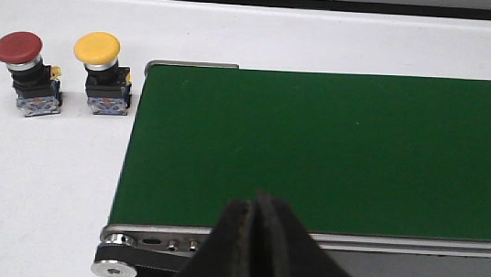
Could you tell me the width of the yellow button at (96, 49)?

Around 37mm across.

